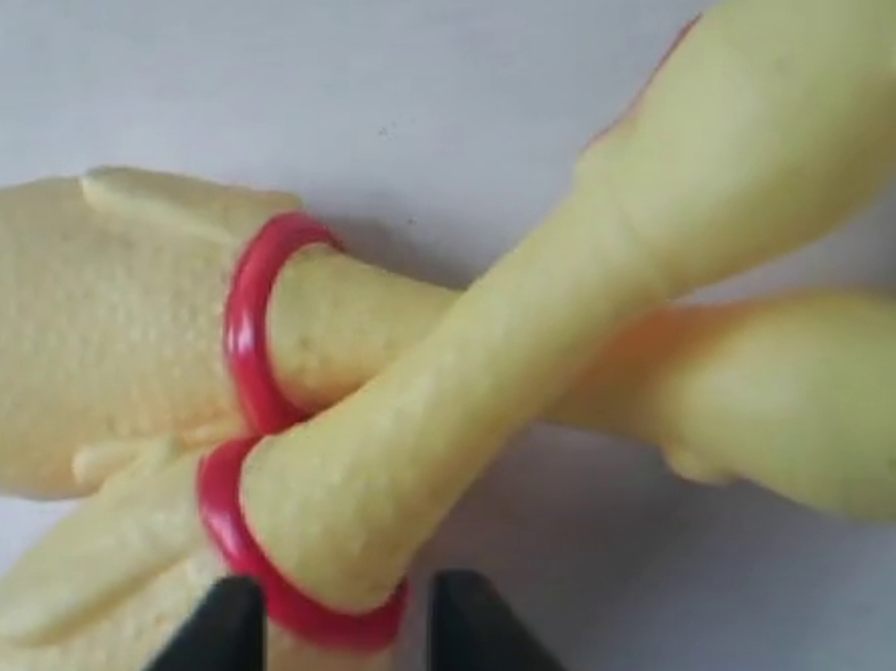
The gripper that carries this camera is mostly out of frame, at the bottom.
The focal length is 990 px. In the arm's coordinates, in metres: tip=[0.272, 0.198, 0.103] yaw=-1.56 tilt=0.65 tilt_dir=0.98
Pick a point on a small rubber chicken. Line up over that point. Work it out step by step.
Small rubber chicken: at (688, 195)
Spot straight below the gripper: (628, 523)
Error right in the picture ~ 0.027 m
Error up in the picture ~ 0.062 m
Picture right, in the arm's axes = (cos(yaw), sin(yaw)) = (cos(-1.56), sin(-1.56)) = (0.011, -1.000)
Picture up, in the arm's axes = (-sin(yaw), cos(yaw)) = (1.000, 0.011)
Move = error right * picture right + error up * picture up = 0.027 * (0.011, -1.000) + 0.062 * (1.000, 0.011) = (0.062, -0.026) m
New position = tip + move = (0.272, 0.198) + (0.062, -0.026) = (0.334, 0.172) m
Distance to move = sqrt(0.062**2 + (-0.026)**2) = 0.067 m
Lined up already (within 0.02 m)? 0.067 >= 0.02, so no
